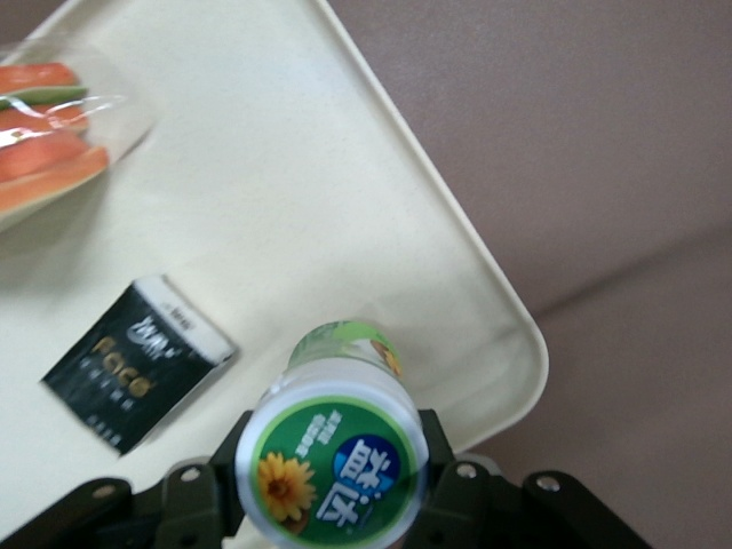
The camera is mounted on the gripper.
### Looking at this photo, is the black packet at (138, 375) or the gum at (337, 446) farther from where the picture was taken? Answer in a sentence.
Of the black packet at (138, 375) and the gum at (337, 446), the one farther from the camera is the black packet.

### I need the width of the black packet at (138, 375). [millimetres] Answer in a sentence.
The real-world width of the black packet at (138, 375) is close to 52 millimetres.

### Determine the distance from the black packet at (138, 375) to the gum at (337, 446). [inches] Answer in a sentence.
The distance from the black packet at (138, 375) to the gum at (337, 446) is 5.0 inches.

